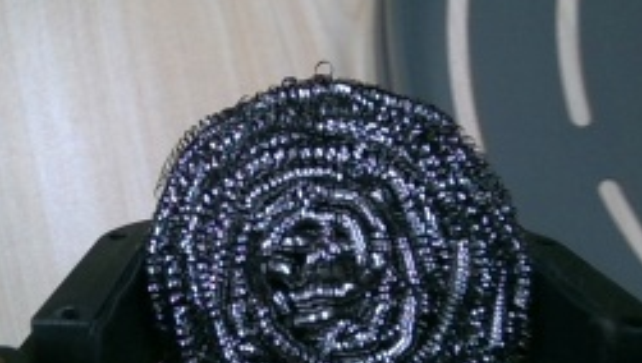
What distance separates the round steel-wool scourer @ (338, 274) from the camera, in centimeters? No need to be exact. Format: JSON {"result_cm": 6}
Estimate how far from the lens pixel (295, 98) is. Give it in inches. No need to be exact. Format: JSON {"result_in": 3}
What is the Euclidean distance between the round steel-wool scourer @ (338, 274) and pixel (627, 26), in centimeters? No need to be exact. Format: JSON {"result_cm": 20}
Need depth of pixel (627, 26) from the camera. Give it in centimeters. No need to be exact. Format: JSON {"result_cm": 22}
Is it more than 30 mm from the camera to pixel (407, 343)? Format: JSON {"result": true}
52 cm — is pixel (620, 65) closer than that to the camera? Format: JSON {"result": true}
